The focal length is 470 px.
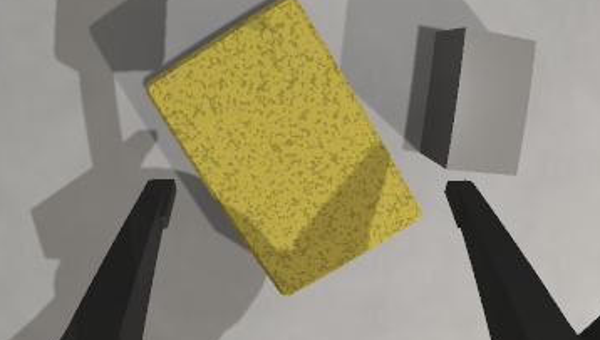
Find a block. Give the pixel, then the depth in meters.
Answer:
(478, 101), 0.174 meters

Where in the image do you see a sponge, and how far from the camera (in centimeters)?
[284, 146], 18.1 centimeters

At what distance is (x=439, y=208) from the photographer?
220 mm

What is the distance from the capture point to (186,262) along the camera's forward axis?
218 millimetres

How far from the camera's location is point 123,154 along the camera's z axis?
0.205 meters

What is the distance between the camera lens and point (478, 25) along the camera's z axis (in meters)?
0.201

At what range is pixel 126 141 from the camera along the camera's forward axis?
20.3 centimetres

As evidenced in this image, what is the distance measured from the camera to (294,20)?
17.1 cm

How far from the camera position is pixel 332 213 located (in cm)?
18.9
